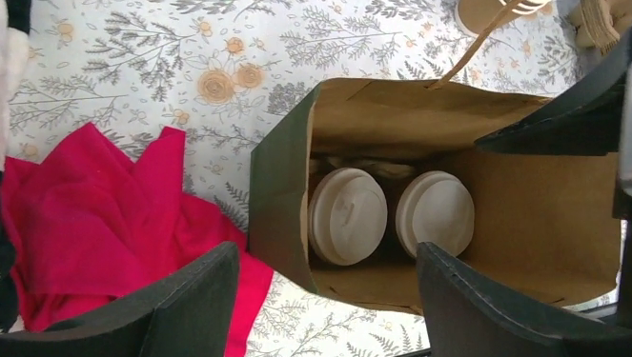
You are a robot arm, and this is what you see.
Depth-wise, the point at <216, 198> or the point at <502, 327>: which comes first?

The point at <502, 327>.

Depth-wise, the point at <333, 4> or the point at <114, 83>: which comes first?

The point at <114, 83>.

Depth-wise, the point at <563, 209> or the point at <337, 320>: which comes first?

The point at <563, 209>.

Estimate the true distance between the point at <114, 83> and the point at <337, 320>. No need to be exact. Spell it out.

Thirty-five centimetres.

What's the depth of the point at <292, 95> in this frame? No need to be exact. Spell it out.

Forty-nine centimetres.

